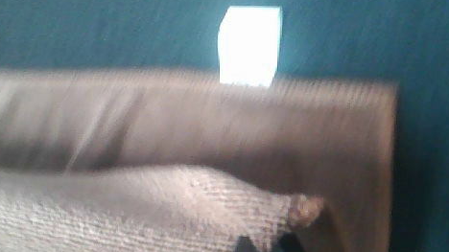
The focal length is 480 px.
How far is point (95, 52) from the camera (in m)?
0.258
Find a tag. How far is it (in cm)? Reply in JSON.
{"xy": [250, 46], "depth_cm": 21.7}
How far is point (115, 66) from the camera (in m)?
0.251
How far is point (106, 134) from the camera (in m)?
0.252
